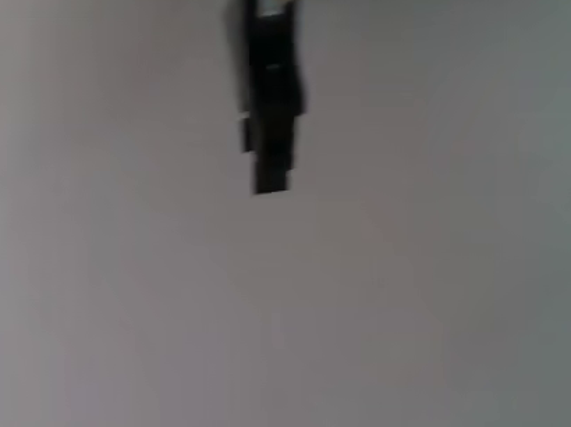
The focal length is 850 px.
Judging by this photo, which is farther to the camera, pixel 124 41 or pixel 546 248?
pixel 124 41

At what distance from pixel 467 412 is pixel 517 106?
0.178m

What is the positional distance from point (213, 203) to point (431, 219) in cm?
13.7

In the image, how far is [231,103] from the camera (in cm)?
55.9

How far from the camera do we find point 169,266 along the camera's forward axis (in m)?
0.526

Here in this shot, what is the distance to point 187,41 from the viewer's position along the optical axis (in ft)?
1.938

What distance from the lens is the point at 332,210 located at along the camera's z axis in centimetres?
50.6

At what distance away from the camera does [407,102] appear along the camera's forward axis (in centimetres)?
51.8

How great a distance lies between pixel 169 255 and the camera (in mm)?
529

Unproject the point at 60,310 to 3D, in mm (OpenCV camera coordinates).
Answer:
(-143, 62, 538)

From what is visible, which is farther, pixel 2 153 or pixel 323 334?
pixel 2 153

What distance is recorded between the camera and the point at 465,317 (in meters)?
0.457

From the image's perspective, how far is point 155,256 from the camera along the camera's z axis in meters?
0.532

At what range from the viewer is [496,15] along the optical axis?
1.716 ft

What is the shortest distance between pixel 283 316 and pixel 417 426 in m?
0.098

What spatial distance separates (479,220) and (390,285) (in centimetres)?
6.1

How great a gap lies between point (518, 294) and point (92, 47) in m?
0.350

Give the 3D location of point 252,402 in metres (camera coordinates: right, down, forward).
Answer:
(-0.018, 0.107, 0.475)

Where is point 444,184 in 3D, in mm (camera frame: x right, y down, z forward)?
(91, -17, 490)

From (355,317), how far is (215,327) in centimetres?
8.5
